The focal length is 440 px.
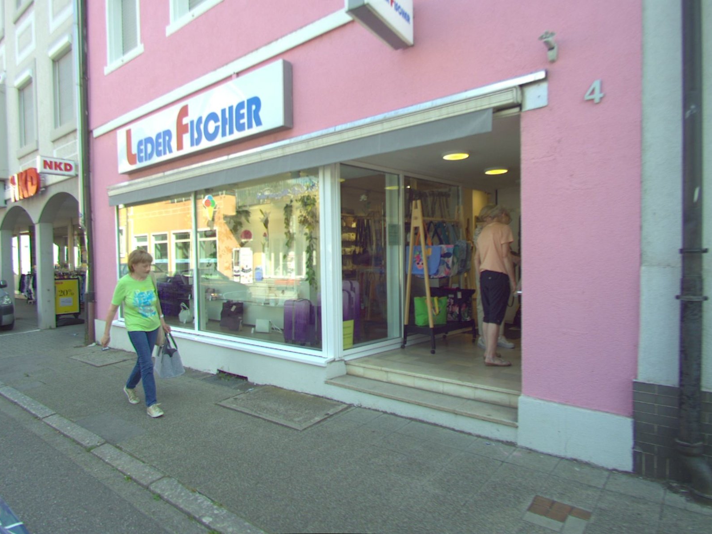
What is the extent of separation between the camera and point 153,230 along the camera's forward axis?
321 inches

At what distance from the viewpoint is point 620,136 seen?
3053mm

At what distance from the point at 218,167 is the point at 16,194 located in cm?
805

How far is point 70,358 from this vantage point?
8.63 metres

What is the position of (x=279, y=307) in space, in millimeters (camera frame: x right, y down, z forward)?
(-1122, 570, 6392)

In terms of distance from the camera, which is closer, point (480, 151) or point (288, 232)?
point (480, 151)

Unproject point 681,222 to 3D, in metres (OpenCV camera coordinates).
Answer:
(2.02, -0.27, 2.88)

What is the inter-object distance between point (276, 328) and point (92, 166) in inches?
193

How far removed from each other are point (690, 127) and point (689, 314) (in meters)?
1.11

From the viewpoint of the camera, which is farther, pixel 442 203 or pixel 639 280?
pixel 442 203

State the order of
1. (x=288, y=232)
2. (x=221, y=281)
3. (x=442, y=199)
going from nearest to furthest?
1. (x=288, y=232)
2. (x=221, y=281)
3. (x=442, y=199)

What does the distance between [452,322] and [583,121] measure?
2990 mm

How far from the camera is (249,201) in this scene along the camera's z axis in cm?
707

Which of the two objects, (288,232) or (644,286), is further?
(288,232)

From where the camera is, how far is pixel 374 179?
20.8 feet

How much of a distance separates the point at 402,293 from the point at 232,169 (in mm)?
2702

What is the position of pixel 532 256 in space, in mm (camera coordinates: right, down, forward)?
(1308, -77, 3393)

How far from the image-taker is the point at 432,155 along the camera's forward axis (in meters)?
4.96

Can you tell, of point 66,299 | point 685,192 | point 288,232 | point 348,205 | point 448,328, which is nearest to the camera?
point 685,192

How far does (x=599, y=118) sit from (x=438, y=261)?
2.39 meters

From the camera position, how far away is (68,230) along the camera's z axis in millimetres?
16526

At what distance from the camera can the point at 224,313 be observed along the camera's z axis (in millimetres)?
6979

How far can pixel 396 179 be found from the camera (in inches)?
250
